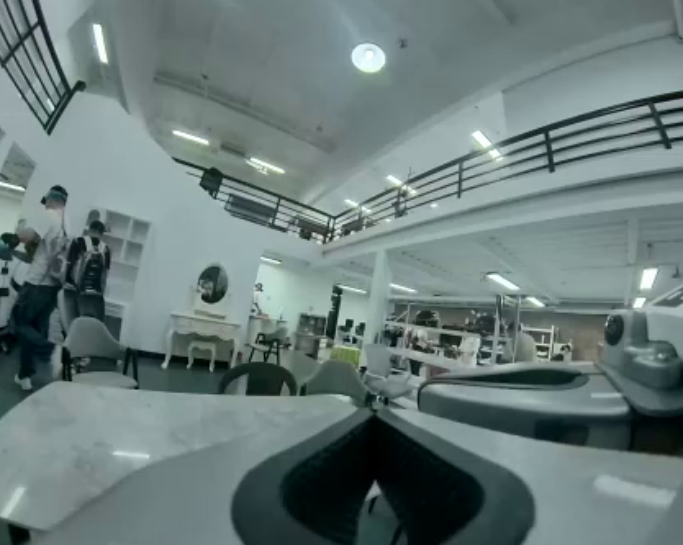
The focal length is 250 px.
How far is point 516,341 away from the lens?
2.447 meters

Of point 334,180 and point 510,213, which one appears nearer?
point 510,213

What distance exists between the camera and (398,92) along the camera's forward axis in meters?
4.367

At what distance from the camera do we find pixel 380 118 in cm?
505.6

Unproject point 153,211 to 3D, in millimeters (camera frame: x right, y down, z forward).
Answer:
(-2652, -872, 3087)

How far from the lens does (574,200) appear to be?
171.6cm

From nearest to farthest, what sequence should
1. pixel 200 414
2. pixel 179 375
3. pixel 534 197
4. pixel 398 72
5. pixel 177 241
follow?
1. pixel 200 414
2. pixel 534 197
3. pixel 179 375
4. pixel 177 241
5. pixel 398 72

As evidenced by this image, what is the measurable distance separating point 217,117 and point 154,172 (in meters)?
4.279

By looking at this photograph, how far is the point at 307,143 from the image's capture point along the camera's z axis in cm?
670.5

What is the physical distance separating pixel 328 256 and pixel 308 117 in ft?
11.778

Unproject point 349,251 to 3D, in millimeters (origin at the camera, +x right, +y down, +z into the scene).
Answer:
(161, -430, 4983)

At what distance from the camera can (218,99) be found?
541.2 centimetres

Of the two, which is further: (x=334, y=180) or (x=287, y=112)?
(x=334, y=180)

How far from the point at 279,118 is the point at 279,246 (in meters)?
3.479

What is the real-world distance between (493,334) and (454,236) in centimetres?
129.8

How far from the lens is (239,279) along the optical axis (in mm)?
3844

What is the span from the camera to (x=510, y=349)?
2479mm
